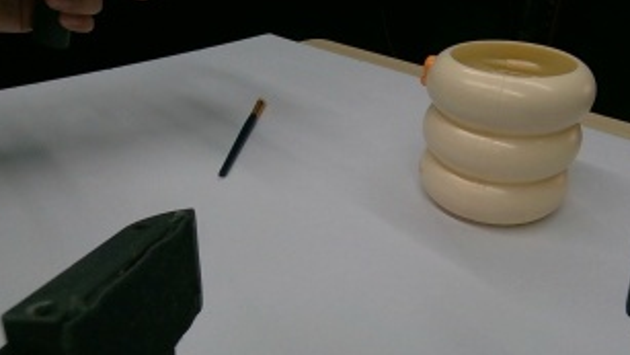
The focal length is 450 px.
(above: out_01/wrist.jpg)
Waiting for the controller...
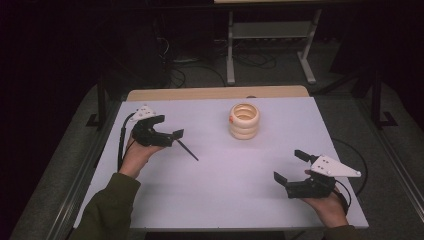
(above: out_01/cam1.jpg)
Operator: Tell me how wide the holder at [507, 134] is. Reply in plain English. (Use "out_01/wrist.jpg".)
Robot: Roughly 0.096 m.
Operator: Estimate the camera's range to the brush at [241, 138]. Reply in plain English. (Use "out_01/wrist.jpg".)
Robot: It's roughly 0.396 m from the lens.
